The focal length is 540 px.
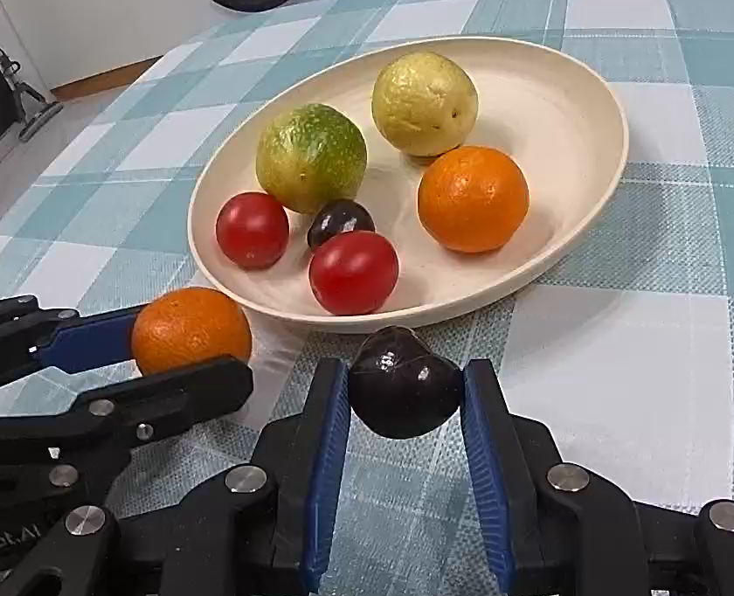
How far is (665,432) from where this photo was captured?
0.410 feet

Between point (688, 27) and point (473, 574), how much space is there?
0.310 metres

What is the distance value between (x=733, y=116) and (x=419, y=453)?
7.86 inches

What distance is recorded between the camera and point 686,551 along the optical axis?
62 mm

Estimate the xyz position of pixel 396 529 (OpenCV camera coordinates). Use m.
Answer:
(0.007, 0.062, 0.134)

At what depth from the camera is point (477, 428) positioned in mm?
95

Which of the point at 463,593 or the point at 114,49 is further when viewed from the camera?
the point at 114,49

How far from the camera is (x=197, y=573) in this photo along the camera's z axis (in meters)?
0.060

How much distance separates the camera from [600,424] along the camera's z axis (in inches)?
5.27

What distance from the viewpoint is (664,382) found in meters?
0.134

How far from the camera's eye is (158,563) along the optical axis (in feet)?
0.216

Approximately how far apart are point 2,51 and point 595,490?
2.390 m

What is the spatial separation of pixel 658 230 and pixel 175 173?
25.8 cm

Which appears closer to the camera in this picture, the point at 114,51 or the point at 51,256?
the point at 51,256

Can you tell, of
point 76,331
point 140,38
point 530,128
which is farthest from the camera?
point 140,38

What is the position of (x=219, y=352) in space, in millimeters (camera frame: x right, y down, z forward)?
(-44, 17, 156)

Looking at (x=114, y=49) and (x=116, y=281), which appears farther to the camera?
(x=114, y=49)

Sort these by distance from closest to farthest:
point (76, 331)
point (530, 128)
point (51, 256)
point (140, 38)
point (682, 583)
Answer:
point (682, 583) < point (76, 331) < point (530, 128) < point (51, 256) < point (140, 38)

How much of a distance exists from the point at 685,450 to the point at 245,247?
0.163 m

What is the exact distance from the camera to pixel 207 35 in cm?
47.0

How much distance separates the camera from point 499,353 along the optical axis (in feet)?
0.522

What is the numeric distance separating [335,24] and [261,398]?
32.8 centimetres

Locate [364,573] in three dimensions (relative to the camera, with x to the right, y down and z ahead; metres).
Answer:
(-0.002, 0.073, 0.128)
